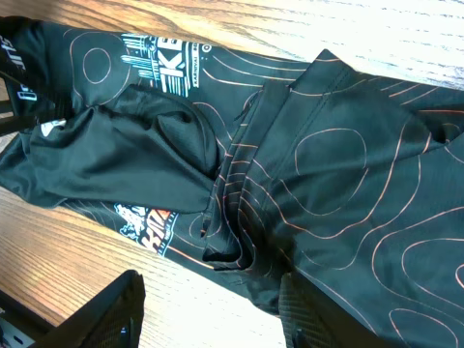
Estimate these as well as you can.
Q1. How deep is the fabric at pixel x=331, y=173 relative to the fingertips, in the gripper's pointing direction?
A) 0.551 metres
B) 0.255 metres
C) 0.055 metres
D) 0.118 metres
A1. D

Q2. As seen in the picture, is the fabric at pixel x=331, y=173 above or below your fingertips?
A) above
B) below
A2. A

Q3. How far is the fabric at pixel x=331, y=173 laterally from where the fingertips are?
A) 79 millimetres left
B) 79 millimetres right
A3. B

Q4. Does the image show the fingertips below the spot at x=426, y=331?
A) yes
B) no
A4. B

